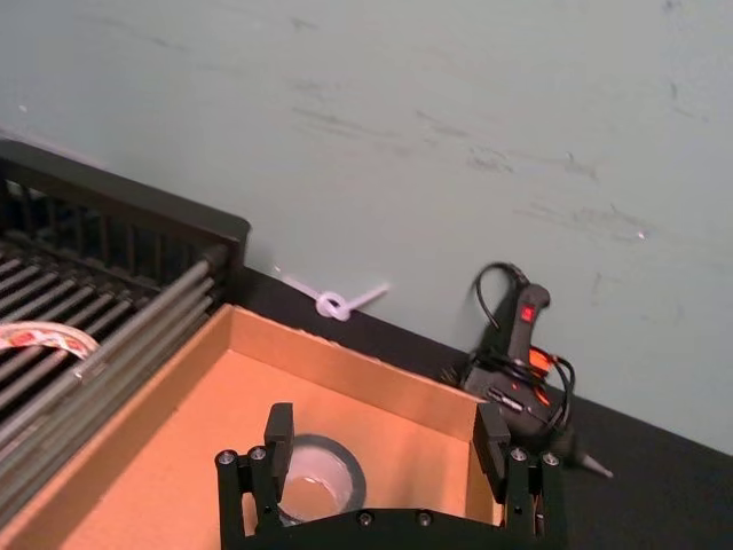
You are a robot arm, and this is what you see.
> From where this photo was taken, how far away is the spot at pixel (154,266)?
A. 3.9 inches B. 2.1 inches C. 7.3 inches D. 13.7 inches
D
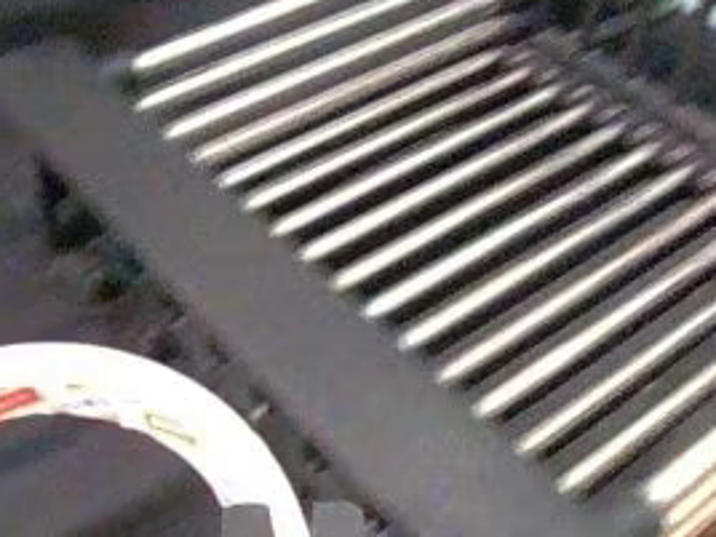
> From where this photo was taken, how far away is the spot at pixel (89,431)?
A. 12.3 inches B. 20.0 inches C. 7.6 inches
A
